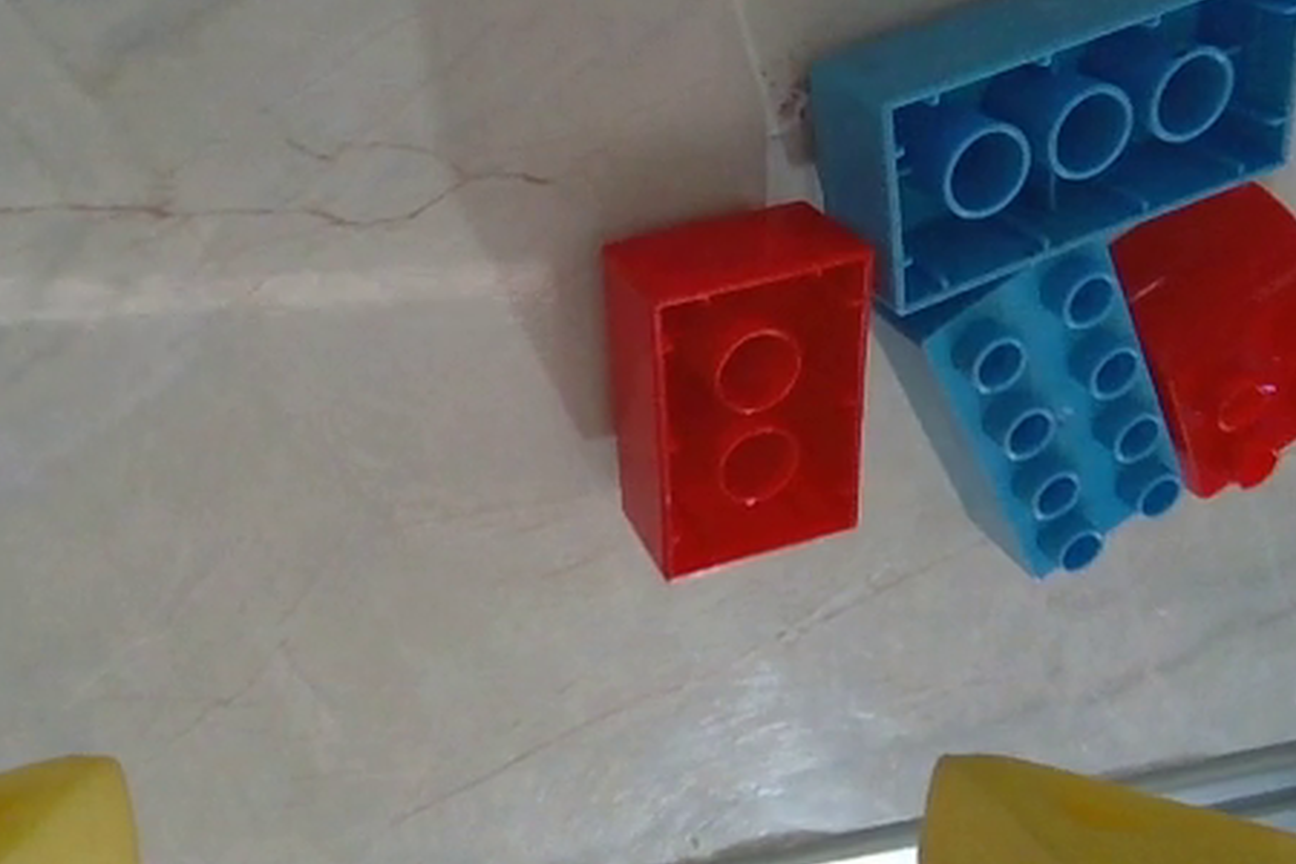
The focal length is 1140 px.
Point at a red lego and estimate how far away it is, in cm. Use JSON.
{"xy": [738, 312], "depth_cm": 15.2}
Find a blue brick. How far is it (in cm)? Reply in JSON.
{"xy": [1012, 131], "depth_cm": 14.7}
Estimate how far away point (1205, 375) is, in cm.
18.6
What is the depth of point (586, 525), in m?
0.189
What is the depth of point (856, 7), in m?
0.157
